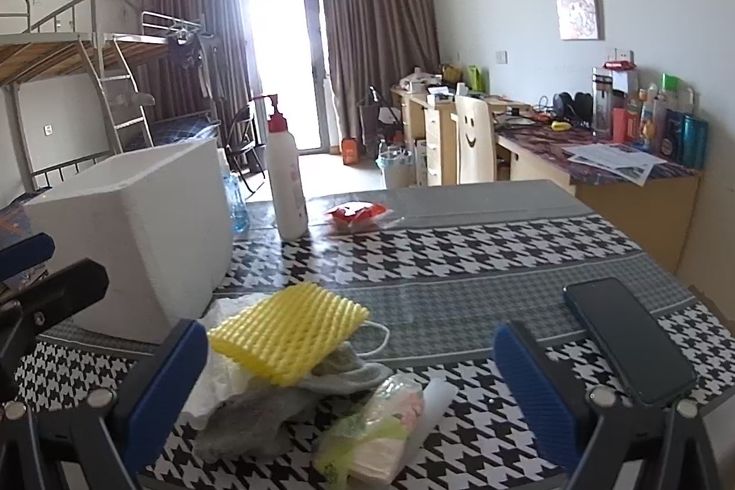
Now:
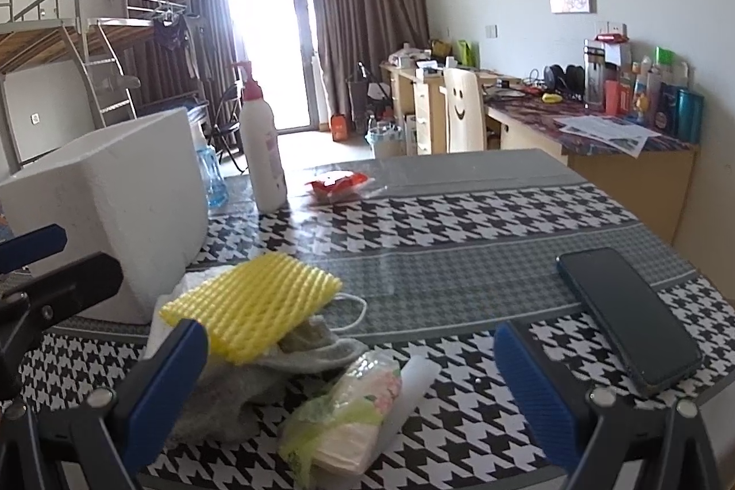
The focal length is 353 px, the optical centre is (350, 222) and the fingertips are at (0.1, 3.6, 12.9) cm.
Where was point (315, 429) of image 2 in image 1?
[349, 443]
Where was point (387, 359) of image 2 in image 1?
[411, 382]
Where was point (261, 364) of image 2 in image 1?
[301, 386]
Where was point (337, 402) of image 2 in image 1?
[368, 420]
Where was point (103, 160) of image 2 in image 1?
[141, 189]
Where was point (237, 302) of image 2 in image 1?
[277, 329]
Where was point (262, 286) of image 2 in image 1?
[299, 314]
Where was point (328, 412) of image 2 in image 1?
[360, 428]
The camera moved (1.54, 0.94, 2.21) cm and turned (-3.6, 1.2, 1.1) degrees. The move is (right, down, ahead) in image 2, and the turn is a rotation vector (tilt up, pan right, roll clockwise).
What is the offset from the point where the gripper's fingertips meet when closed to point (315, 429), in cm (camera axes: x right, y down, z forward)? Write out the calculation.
In image 1: (349, 443)
Lens distortion: too large to triangulate
Depth ~ 14.9 cm
Right of the camera ~ -1.7 cm
Down from the camera ~ 10.0 cm
From the fingertips = (right, down, depth) - fingertips = (-1.7, 10.0, 14.9) - (0.1, 3.6, 12.9) = (-1.8, 6.4, 2.0) cm
Between the fingers? no
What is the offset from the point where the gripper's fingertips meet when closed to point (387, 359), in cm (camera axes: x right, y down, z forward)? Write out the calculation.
In image 1: (411, 382)
Lens distortion: too large to triangulate
Depth ~ 19.6 cm
Right of the camera ~ 2.2 cm
Down from the camera ~ 8.1 cm
From the fingertips = (right, down, depth) - fingertips = (2.2, 8.1, 19.6) - (0.1, 3.6, 12.9) = (2.1, 4.5, 6.7) cm
Between the fingers? no
